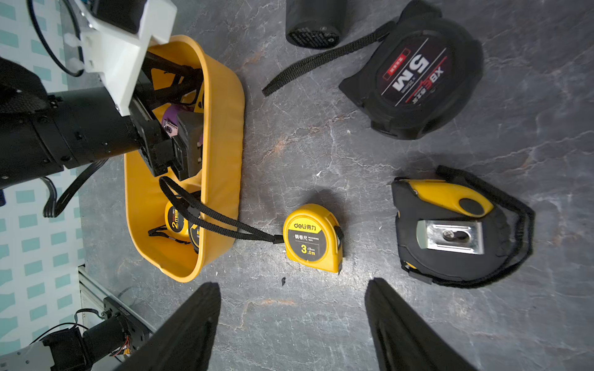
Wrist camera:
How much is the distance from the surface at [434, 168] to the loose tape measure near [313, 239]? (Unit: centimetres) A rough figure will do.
Roughly 11 centimetres.
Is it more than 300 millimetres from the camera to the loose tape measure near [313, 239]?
No
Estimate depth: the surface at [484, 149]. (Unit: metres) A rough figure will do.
0.15 metres from the camera.
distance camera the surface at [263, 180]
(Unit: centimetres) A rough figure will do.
Roughly 25 centimetres.
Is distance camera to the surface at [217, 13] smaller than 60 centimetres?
Yes
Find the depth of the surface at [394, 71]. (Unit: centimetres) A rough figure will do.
I'd say 14 centimetres.
